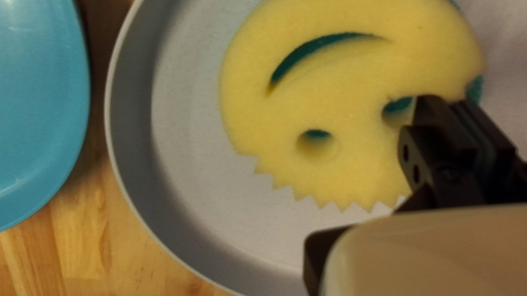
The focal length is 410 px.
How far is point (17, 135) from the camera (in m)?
0.22
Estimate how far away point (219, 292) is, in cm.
29.4
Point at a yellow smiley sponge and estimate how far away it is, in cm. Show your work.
Pixel: (356, 40)
Opposite edges: (247, 17), (409, 117)
Apparent span = √((409 − 247)² + (117 − 17)²) = 190 px
Real span ≈ 7.3 cm
Distance from the camera = focal length × real span / apparent span = 410 × 7.3 / 190 = 15.8 cm
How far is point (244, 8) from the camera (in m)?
0.18
